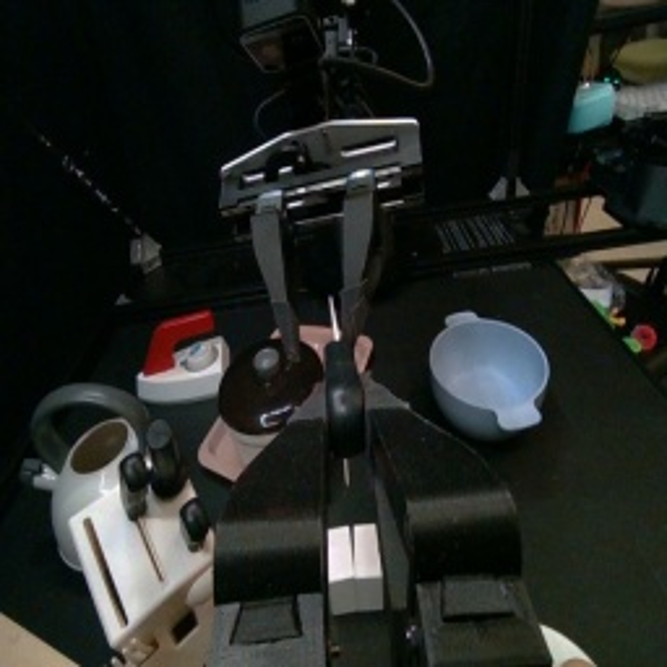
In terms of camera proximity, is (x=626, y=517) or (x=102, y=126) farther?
(x=102, y=126)

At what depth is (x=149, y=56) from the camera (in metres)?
0.63

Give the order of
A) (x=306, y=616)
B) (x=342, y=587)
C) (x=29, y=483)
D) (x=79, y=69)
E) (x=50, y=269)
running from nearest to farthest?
(x=306, y=616) < (x=342, y=587) < (x=29, y=483) < (x=50, y=269) < (x=79, y=69)

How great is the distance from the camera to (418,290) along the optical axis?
22.97 inches

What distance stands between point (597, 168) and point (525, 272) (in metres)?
0.23

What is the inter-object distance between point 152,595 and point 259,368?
0.18 metres

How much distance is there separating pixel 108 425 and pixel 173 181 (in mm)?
425

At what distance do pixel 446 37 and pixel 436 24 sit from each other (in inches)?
0.87

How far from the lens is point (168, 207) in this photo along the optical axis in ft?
2.39

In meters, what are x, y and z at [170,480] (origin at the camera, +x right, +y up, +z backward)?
(-0.091, -0.063, -0.237)

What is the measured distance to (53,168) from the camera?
0.54 metres

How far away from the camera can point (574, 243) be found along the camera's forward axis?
0.58m

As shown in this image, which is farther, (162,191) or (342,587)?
(162,191)

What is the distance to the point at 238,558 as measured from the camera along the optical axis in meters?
0.07

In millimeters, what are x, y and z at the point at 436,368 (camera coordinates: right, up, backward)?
(113, -25, -416)

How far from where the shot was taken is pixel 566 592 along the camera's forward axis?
288 millimetres

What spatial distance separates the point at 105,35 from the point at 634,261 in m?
1.00

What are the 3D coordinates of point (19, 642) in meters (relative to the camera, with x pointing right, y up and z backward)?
(-0.163, -0.122, -0.215)

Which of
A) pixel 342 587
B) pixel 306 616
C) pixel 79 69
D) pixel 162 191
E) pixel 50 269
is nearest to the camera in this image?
pixel 306 616

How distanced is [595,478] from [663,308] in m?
0.52

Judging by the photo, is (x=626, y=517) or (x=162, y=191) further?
(x=162, y=191)

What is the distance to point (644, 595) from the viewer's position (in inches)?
11.07

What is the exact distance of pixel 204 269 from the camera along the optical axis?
0.71m
